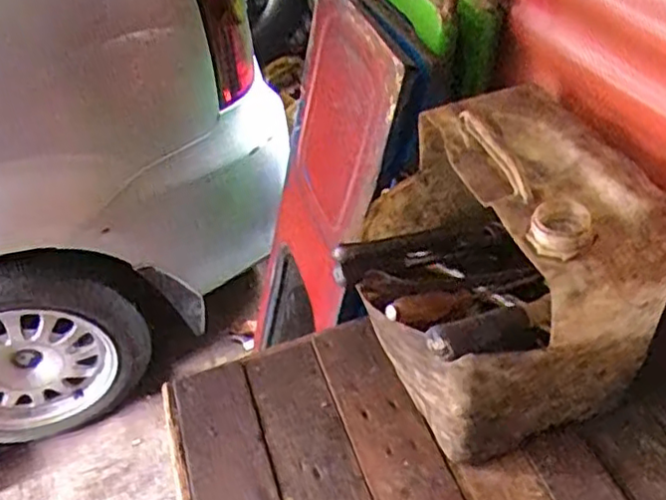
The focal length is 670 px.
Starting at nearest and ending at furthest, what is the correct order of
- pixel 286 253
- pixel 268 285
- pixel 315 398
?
1. pixel 315 398
2. pixel 286 253
3. pixel 268 285

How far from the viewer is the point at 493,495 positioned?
0.743 meters

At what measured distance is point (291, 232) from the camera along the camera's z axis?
50.36 inches

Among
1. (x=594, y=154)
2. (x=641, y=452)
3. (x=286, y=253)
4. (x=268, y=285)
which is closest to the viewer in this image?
(x=594, y=154)

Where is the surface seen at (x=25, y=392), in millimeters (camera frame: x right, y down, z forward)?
(-724, 336, 1557)

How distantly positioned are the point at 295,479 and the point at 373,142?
0.433 m

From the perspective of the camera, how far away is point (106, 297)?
147.3cm

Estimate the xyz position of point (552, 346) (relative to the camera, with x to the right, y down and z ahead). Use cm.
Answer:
(20.6, 9.0, 63.2)

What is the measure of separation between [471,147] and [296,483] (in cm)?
42.8

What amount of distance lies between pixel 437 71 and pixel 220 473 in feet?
1.893

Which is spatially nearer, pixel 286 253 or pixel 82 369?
pixel 286 253

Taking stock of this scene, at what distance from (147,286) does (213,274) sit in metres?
0.160

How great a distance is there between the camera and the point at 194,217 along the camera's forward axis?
1.494 m

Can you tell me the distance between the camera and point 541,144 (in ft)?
2.342

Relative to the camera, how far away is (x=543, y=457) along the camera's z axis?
756 mm

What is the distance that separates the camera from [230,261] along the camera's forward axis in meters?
1.598

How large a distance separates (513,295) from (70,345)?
3.628 feet

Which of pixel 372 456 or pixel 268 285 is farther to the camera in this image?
pixel 268 285

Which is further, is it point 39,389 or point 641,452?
point 39,389

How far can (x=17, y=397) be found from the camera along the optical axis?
5.090 ft

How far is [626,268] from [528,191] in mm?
119

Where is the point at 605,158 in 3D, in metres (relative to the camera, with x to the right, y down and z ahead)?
(0.269, -0.090, 0.664)

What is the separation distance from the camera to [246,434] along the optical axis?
0.814 m
